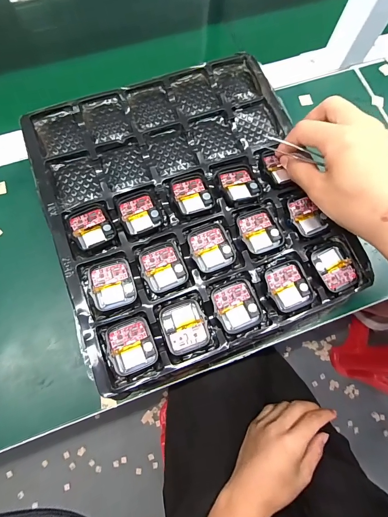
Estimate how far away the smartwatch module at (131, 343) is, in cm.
24.9
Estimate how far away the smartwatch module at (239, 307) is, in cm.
26.1
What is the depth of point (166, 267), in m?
0.269
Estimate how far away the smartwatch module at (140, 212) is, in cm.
28.4
